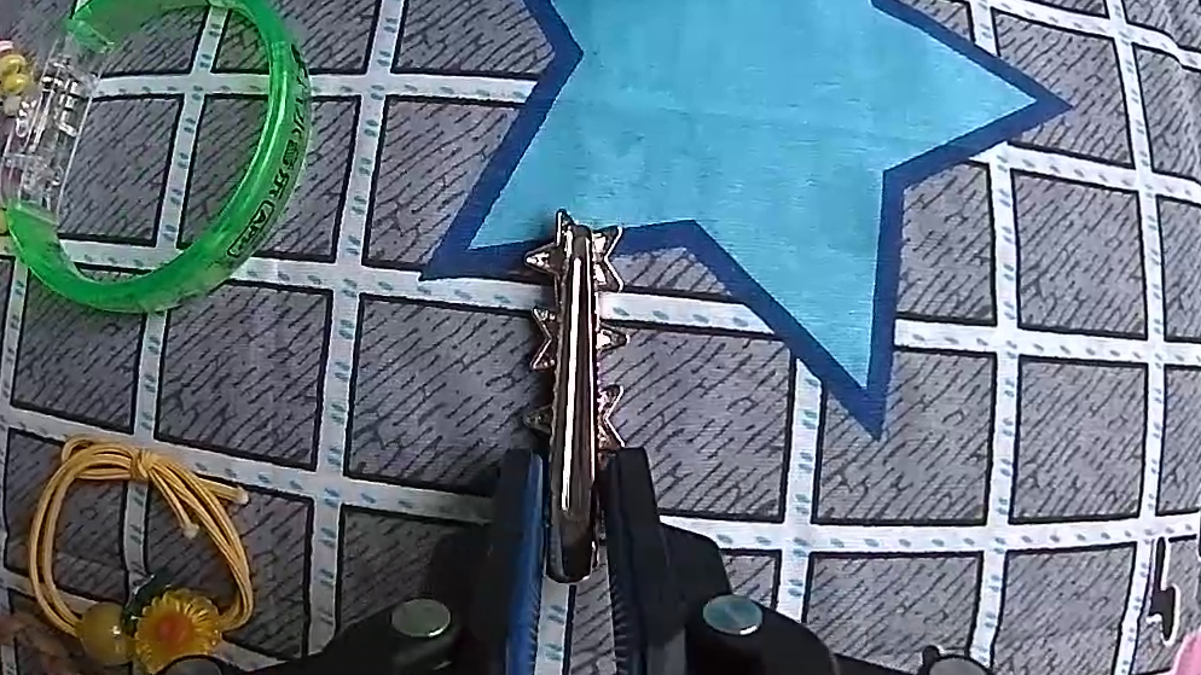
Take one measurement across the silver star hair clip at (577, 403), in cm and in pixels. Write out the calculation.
Real size: about 6.3 cm
Edge pixels: (574, 221), (580, 579)
Size in the image = sqrt((580 - 574)^2 + (579 - 221)^2) = 358 px
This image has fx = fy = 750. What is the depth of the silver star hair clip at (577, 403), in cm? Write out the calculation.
Depth = focal length * real size / size in the image = 750 * 6.3 / 358 = 13.2 cm
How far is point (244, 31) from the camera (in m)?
0.145
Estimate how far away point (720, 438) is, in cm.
12.8
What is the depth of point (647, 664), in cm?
6.8
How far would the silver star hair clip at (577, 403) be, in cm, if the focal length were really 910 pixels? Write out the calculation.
Depth = focal length * real size / size in the image = 910 * 6.3 / 358 = 16.0 cm
